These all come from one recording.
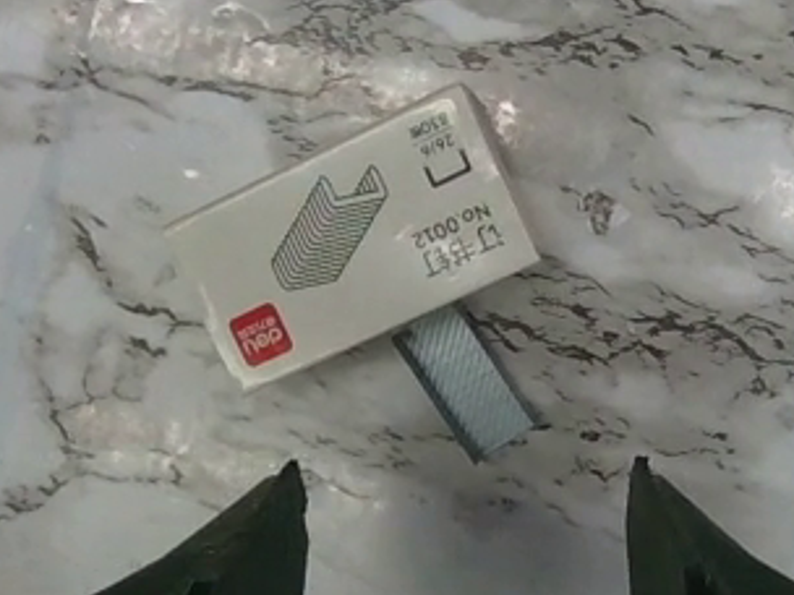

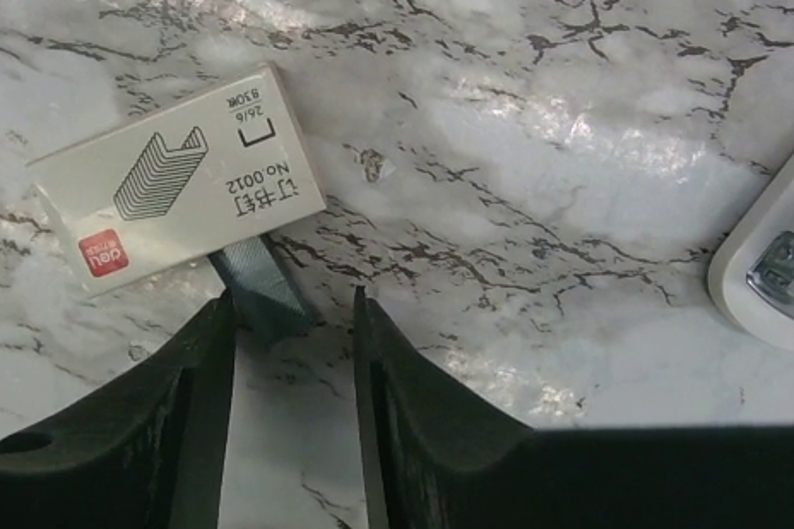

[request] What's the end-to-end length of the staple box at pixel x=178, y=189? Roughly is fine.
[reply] I'd say 2 in.
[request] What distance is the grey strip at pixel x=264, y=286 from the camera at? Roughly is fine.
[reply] The grey strip at pixel x=264, y=286 sits about 6 in away.
